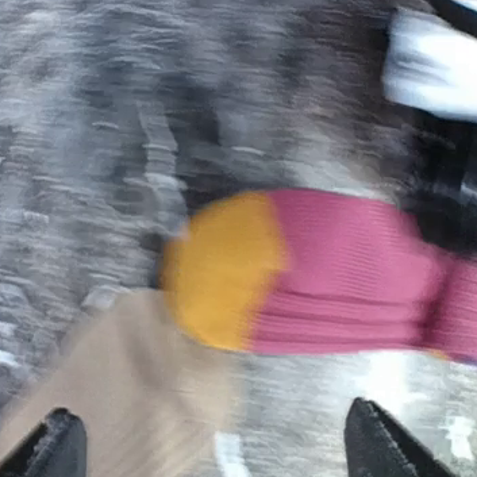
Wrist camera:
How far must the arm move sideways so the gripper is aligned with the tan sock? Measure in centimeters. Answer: left: 2.6
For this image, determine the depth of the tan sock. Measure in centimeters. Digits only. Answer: 17.9
